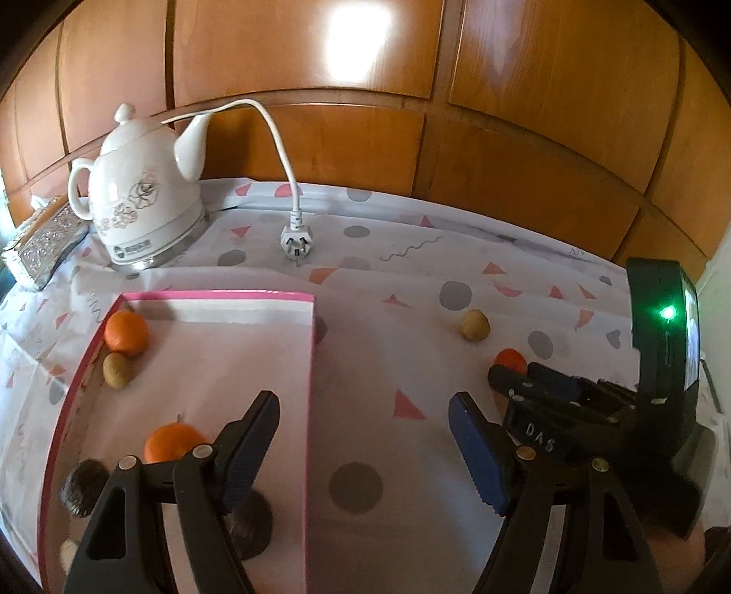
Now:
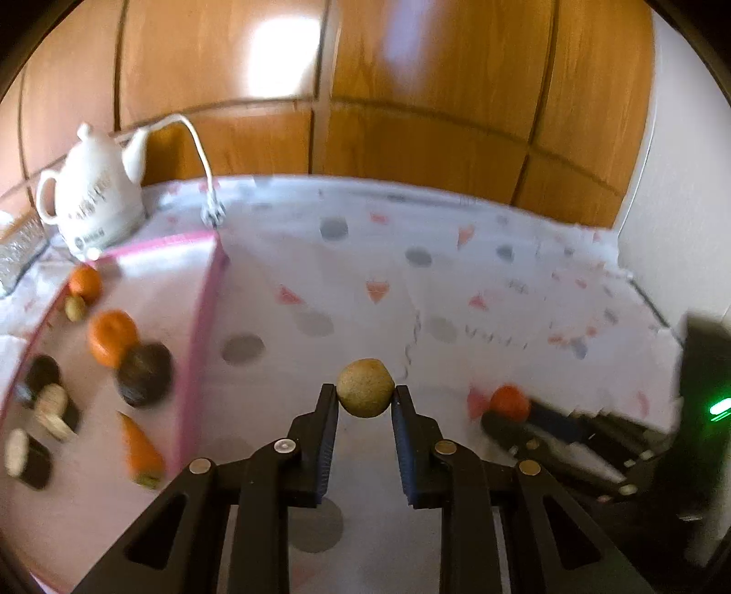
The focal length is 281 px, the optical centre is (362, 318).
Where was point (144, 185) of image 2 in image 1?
[204, 180]
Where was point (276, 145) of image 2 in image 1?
[375, 152]
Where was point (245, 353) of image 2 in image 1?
[358, 495]
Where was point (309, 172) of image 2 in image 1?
[413, 190]
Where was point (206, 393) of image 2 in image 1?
[312, 540]
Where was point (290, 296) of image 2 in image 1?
[409, 407]
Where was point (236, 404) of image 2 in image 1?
[351, 555]
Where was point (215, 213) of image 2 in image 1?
[300, 239]
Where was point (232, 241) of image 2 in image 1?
[326, 293]
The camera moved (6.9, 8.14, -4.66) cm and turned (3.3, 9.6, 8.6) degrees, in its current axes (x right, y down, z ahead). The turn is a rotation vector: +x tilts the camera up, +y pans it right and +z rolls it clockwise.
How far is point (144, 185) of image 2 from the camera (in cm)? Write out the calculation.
Match in image 1: (204, 180)
Lens distortion: too large to triangulate
Depth: about 34.8 cm
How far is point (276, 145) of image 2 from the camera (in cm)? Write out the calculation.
Match in image 1: (375, 152)
Lens distortion: too large to triangulate
Depth: about 36.4 cm
